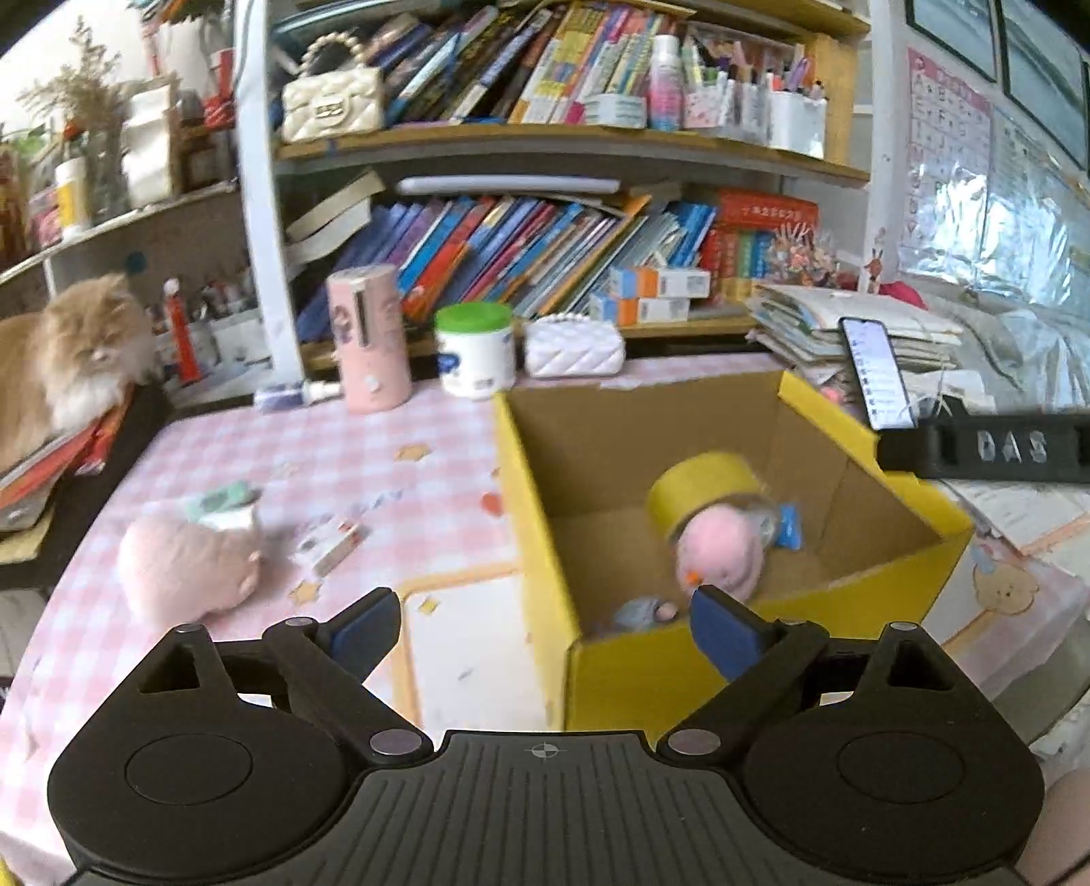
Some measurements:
If the image is revealed gradually from the bottom up, which of the white jar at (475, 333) or the pink plush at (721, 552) appears last? the white jar
If the white jar were shoved straight toward the pink plush, which way would it slide in the camera's view, right or left? right
If you removed whichever of the white jar or the pink plush is further right in the image, which would remain? the white jar
If the pink plush and the white jar swapped places, would the pink plush look bigger to the camera afterward? no
Suppose a depth sensor's output is colored so far things are bright and near things are dark. Which of the pink plush or the white jar shows up darker? the pink plush
